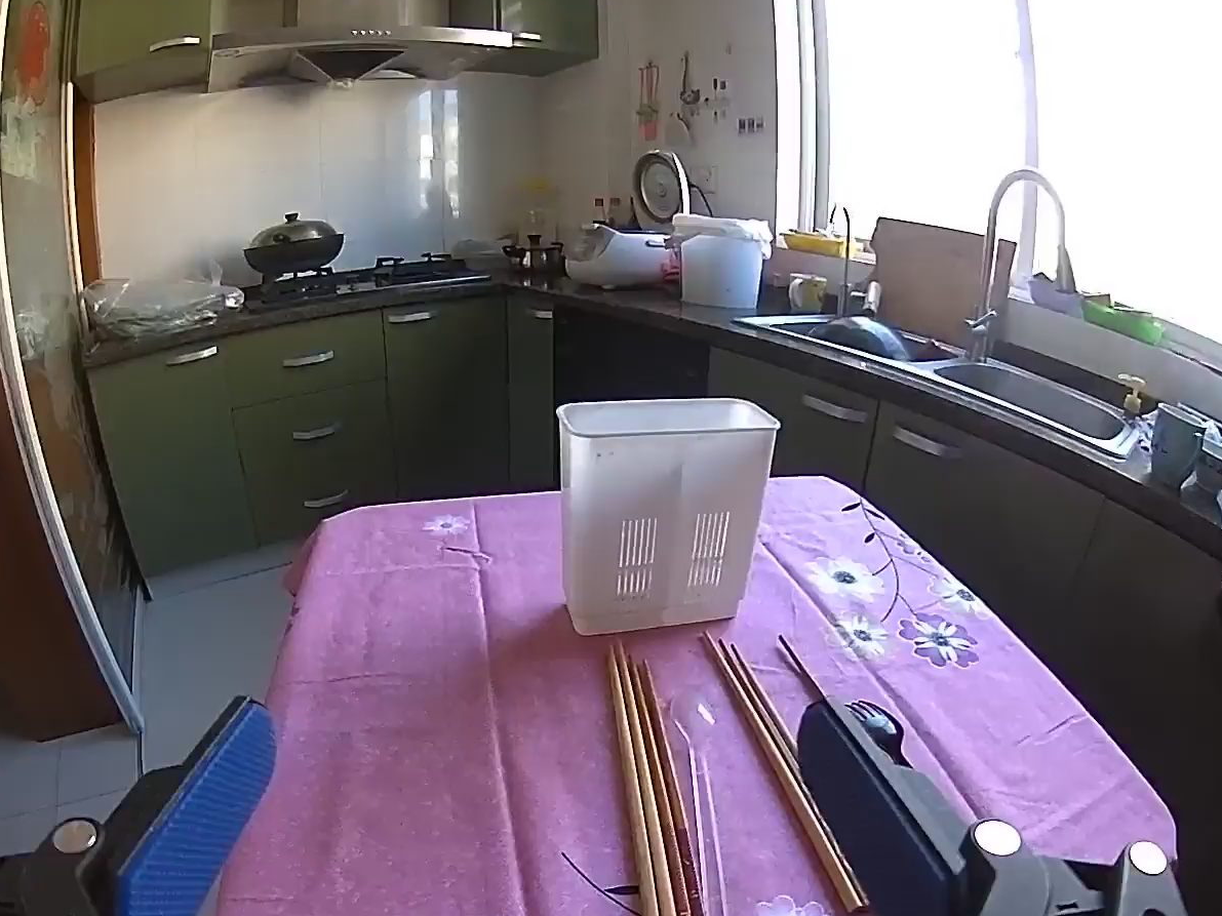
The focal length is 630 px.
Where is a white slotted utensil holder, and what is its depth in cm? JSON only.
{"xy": [668, 515], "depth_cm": 41.0}
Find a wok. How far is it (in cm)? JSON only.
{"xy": [292, 248], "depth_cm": 162.4}
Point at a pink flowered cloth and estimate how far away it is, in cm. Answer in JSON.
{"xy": [416, 782], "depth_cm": 33.6}
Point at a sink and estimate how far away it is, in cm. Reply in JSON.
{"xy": [1032, 392], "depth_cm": 92.6}
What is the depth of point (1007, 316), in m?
1.034
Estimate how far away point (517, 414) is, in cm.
201.5
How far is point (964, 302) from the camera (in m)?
1.085
